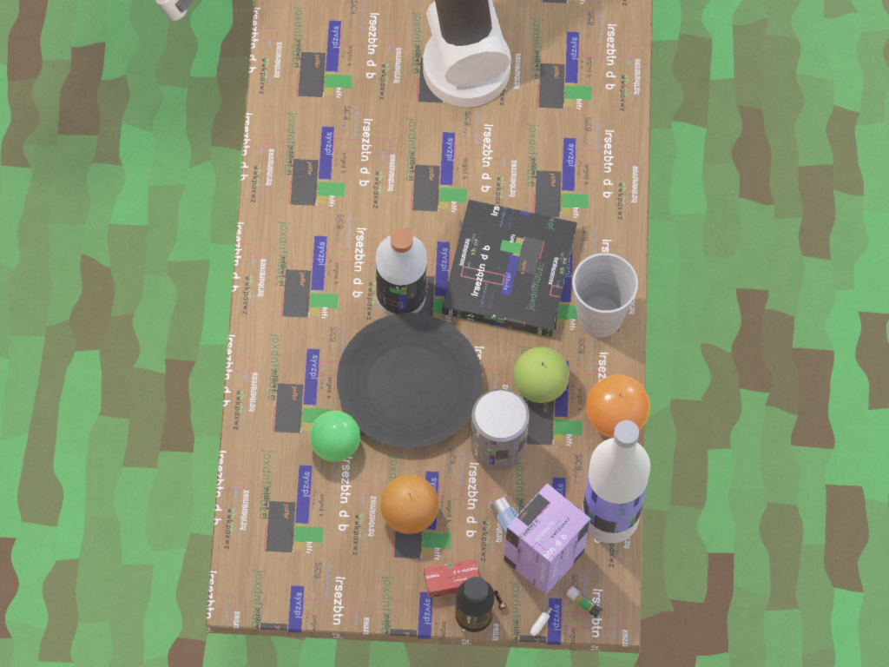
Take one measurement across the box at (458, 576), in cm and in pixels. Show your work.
Actual span ≈ 6.9 cm
Edges: (425, 583), (477, 573)
Span in pixels = sqrt((477 - 425)^2 + (583 - 573)^2) = 53 px
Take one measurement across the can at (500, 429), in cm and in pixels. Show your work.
Actual span ≈ 7.2 cm
Edges: (471, 427), (527, 431)
Span in pixels = sqrt((527 - 471)^2 + (431 - 427)^2) = 56 px
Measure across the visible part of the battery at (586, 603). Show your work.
Actual span ≈ 5.1 cm
Edges: (568, 589), (599, 613)
Span in pixels = sqrt((599 - 568)^2 + (613 - 589)^2) = 39 px
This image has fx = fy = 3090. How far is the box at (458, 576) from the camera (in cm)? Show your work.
Distance from the camera = focal length * actual span / span in pixels = 3090 * 6.9 / 53 = 402.3 cm
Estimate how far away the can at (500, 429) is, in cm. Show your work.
Distance from the camera = focal length * actual span / span in pixels = 3090 * 7.2 / 56 = 397.3 cm
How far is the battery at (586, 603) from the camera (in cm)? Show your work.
Distance from the camera = focal length * actual span / span in pixels = 3090 * 5.1 / 39 = 404.1 cm
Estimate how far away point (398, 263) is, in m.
4.036
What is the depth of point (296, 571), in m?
4.023
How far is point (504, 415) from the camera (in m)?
3.997
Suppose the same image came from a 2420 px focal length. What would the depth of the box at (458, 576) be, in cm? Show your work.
Distance from the camera = focal length * actual span / span in pixels = 2420 * 6.9 / 53 = 315.1 cm
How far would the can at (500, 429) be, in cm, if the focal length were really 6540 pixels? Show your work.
Distance from the camera = focal length * actual span / span in pixels = 6540 * 7.2 / 56 = 840.9 cm
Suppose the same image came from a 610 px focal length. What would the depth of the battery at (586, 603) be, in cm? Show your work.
Distance from the camera = focal length * actual span / span in pixels = 610 * 5.1 / 39 = 79.8 cm
